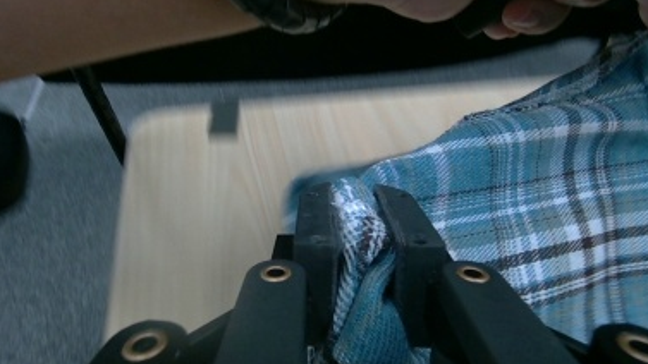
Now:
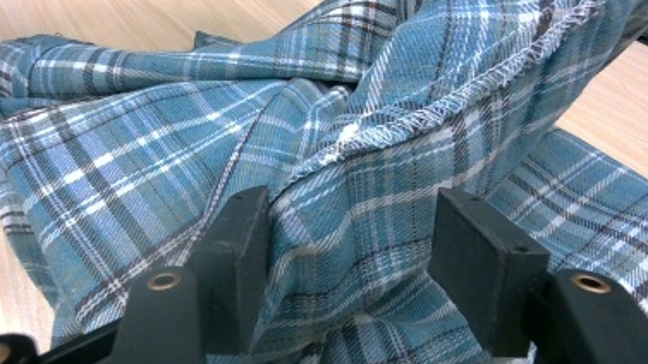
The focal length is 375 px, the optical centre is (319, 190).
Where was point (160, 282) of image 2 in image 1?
on the gripper
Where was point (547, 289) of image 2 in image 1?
on the gripper
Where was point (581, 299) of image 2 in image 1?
on the gripper
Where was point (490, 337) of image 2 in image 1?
on the gripper
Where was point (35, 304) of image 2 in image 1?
out of view
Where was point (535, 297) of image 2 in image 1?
on the gripper
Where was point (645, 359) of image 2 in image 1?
on the gripper
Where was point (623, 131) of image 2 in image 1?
out of view
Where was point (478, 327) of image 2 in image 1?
on the gripper
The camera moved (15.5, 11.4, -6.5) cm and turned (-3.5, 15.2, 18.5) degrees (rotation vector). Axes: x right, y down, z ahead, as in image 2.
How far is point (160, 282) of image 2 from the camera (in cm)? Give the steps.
In image 1: it moves with the camera, so can't triangulate
Estimated depth ≈ 6.5 cm
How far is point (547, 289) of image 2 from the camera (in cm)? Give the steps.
In image 1: it moves with the camera, so can't triangulate
Estimated depth ≈ 6.9 cm
